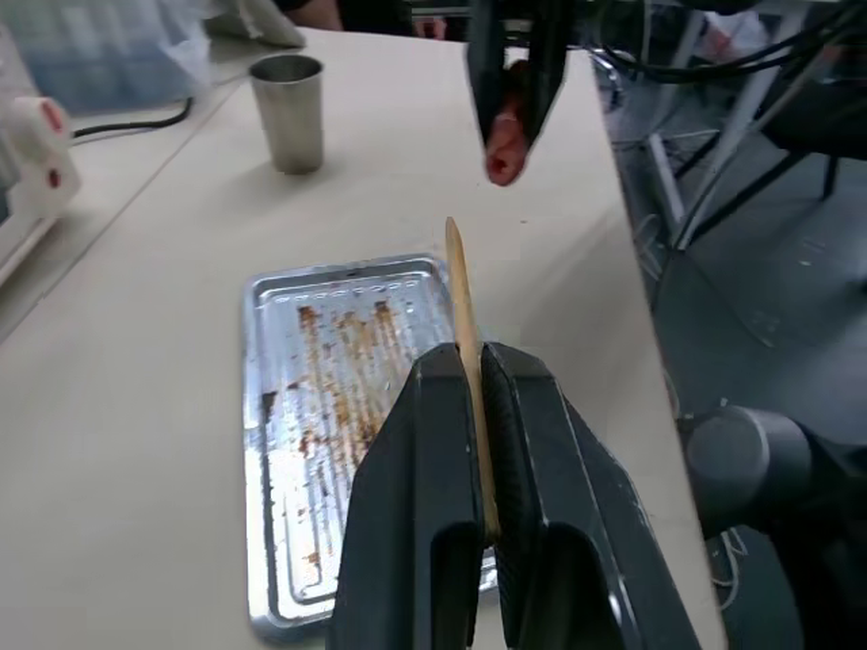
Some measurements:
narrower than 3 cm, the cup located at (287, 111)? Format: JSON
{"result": false}
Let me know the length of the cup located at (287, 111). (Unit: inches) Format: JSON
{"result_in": 3.8}
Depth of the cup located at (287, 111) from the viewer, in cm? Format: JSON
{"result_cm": 42.6}
